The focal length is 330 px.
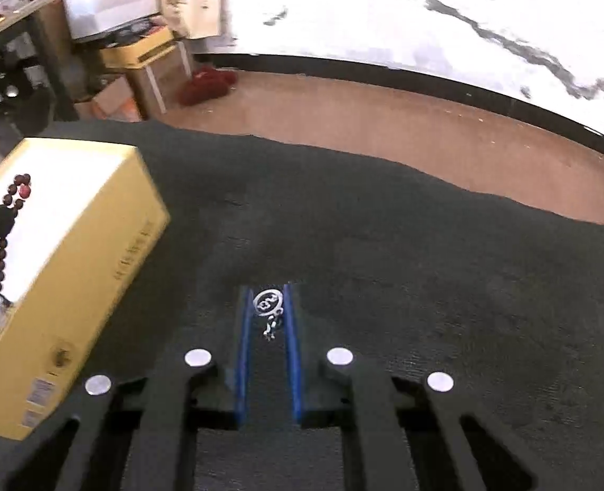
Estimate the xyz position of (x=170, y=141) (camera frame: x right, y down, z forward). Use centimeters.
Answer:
(-19.8, -15.6, 44.3)

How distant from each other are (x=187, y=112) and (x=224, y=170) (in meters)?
1.134

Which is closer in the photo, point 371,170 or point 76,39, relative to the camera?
point 371,170

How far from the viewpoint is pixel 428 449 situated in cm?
6.1

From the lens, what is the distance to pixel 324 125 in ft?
3.927

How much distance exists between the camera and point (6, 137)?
2.614 ft

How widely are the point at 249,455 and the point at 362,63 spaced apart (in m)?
1.510

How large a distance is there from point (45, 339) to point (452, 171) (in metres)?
1.161

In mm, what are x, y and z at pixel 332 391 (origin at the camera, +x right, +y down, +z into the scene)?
(8, 37, 76)

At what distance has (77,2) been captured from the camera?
77.9 centimetres

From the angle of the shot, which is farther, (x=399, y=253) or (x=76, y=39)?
(x=76, y=39)

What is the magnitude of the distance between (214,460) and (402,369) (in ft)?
0.546

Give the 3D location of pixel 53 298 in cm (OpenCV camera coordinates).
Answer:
(-20.4, 5.0, 20.8)

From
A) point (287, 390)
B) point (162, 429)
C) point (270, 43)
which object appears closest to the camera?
point (162, 429)

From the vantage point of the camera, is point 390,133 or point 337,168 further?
point 390,133

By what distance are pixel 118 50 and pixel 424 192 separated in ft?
4.325

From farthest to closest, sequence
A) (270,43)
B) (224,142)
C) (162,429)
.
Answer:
1. (270,43)
2. (224,142)
3. (162,429)

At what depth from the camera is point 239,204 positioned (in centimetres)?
35.9

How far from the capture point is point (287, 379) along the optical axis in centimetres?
24.7

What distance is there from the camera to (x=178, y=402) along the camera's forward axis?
6.3 centimetres

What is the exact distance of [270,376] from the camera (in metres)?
0.249

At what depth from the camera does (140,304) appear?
28.8 cm

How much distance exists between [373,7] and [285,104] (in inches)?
23.58
